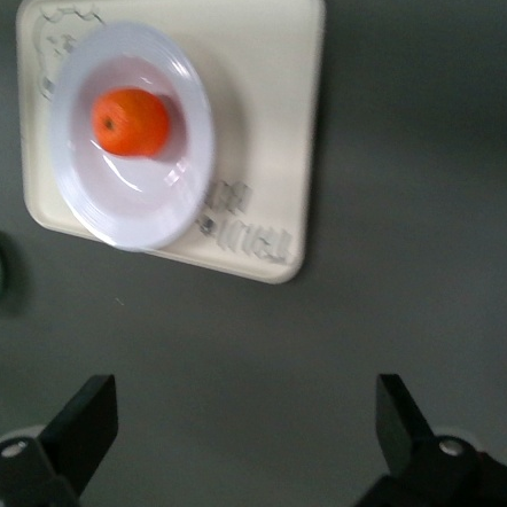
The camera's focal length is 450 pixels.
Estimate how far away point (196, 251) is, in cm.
45.3
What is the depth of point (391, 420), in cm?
12.9
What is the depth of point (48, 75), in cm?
51.7
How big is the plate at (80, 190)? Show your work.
Real size ≈ 21.8 cm
Opposite edges: (132, 23), (132, 250)
Apparent size = 250 - 23 = 227 px
